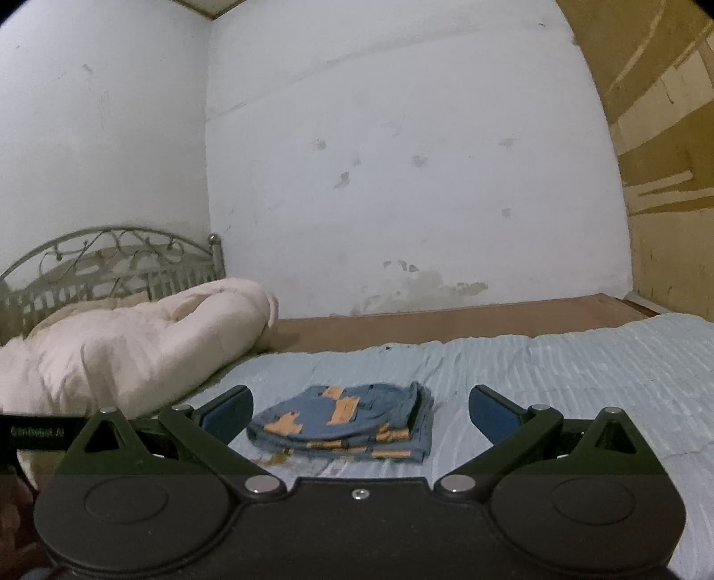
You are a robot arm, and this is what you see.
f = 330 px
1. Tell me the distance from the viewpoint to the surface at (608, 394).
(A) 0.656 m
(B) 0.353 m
(B)
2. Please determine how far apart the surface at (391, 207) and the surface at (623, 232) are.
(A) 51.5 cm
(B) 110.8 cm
(B)
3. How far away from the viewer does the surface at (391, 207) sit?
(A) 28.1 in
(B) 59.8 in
(B)
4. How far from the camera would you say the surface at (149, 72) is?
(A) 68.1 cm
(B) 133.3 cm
(B)
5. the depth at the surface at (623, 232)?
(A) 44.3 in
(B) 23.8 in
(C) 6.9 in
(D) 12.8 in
(A)
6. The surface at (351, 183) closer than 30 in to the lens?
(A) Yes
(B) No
(B)
